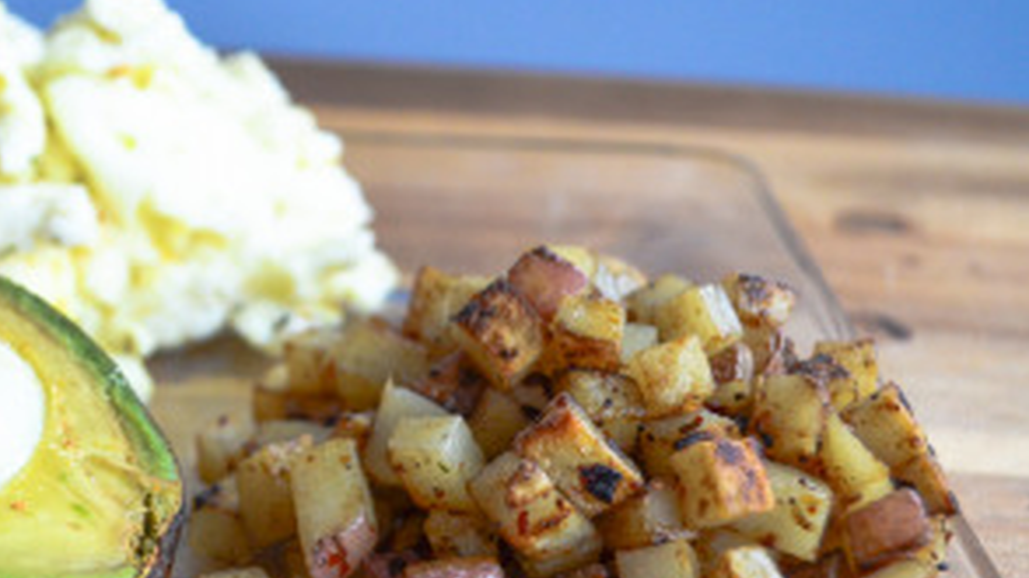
### What's the range from the camera to pixel 50,464? [mm]
Around 418 millimetres

### Depth reading at the roasted potato cube at 334,513? [mm]
Around 442 millimetres

### Where along the depth axis is the scrambled egg whites, counting from the camera? [mm]
Around 536 millimetres

